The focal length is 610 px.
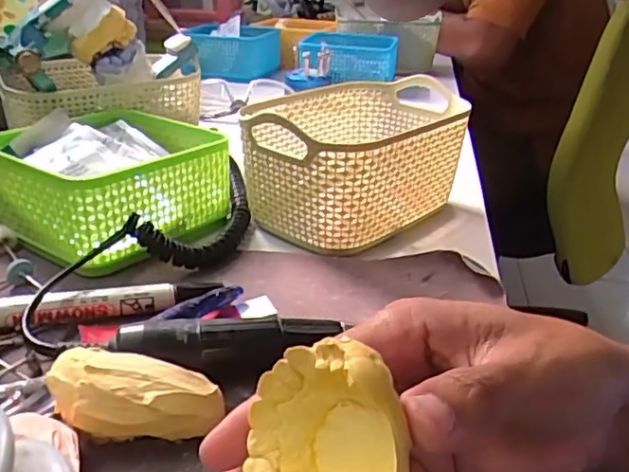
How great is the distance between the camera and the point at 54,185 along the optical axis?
14.13 inches

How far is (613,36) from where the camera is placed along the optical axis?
1019mm

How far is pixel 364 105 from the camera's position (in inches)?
20.73

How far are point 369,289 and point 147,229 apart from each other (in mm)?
141

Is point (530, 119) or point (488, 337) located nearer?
point (488, 337)

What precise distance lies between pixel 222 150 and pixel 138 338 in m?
0.187

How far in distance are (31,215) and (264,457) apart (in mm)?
277

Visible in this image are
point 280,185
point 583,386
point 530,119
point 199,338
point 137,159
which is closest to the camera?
point 583,386

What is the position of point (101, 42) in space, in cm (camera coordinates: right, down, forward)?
(-17.4, -15.9, 50.1)

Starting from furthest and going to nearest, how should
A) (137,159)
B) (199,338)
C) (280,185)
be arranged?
(137,159) > (280,185) > (199,338)

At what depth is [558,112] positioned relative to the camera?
124.6 cm

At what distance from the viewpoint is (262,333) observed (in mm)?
285

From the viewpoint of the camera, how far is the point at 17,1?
58.1 centimetres

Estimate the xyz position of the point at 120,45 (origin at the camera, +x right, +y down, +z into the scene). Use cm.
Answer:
(-16.4, -16.2, 51.9)

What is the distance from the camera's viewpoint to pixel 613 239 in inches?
48.50

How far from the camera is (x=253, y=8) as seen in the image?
1416mm

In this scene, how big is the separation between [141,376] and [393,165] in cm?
22.0

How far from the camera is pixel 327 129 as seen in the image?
516 millimetres

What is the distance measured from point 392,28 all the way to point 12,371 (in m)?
0.783

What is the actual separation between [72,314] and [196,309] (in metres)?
0.066

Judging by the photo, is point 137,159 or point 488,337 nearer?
point 488,337

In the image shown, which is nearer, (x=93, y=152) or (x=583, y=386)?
(x=583, y=386)

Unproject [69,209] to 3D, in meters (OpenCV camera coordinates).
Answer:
(-0.144, -0.015, 0.360)
